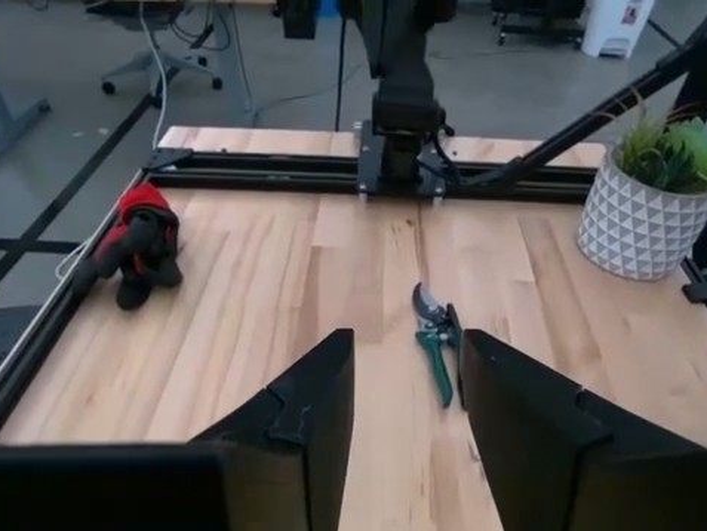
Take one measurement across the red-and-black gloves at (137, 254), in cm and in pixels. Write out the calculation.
True span ≈ 9.8 cm
Endpoints: (106, 234), (180, 282)
Apparent span = √((180 - 106)² + (282 - 234)²) = 88 px
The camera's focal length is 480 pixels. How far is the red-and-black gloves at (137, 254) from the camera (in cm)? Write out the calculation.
Distance from the camera = focal length × true span / apparent span = 480 × 9.8 / 88 = 53.5 cm
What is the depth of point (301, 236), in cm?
63.3
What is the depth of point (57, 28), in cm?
358.3
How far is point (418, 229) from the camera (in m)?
0.65
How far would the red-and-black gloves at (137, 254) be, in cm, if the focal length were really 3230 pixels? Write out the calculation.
Distance from the camera = focal length × true span / apparent span = 3230 × 9.8 / 88 = 359.7 cm
